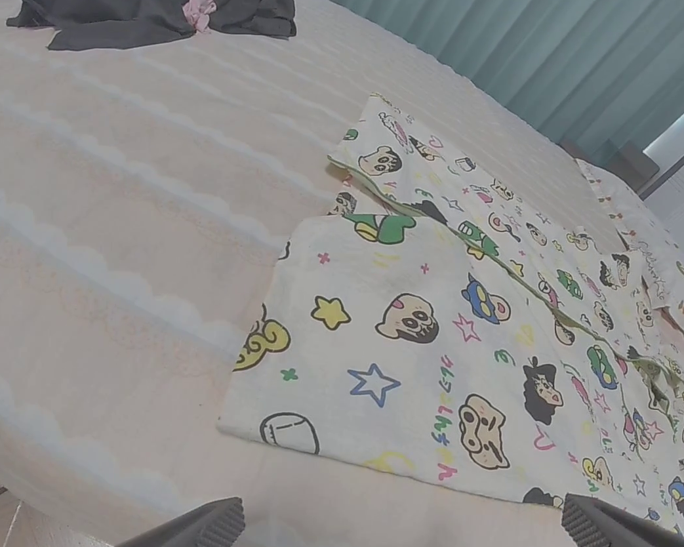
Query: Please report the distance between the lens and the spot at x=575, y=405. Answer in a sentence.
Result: It's 23.1 centimeters away.
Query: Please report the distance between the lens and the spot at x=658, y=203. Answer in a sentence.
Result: It's 103.9 centimeters away.
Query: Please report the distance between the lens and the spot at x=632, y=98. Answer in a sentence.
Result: It's 120.8 centimeters away.
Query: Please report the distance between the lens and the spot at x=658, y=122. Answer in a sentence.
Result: It's 121.0 centimeters away.
